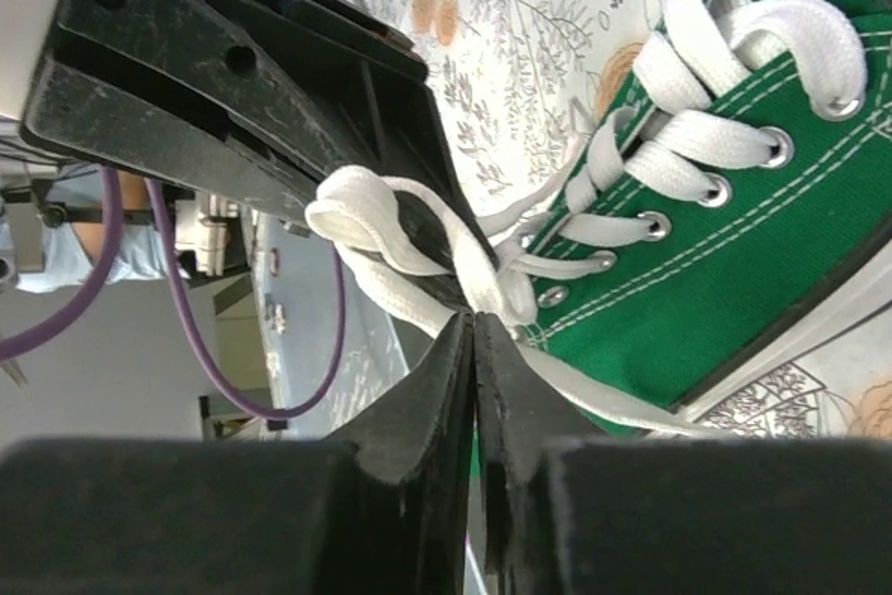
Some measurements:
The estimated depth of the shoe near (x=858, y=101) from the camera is 12.6 centimeters.
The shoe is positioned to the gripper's right.
